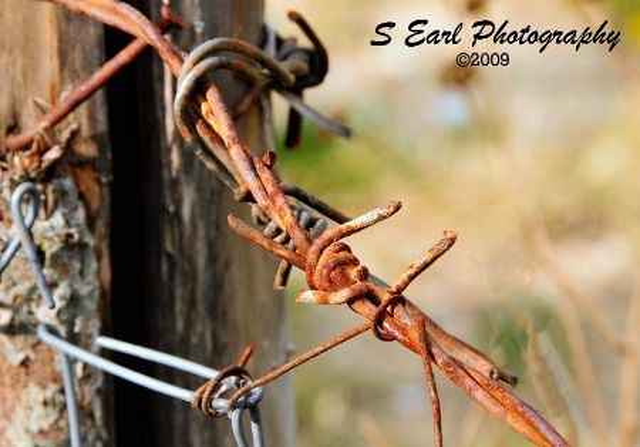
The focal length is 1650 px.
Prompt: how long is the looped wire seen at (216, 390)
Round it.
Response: Somewhere around 2 centimeters.

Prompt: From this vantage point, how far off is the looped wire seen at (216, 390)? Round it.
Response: Its depth is about 57 centimeters.

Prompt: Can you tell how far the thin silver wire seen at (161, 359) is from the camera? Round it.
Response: Close to 58 centimeters.

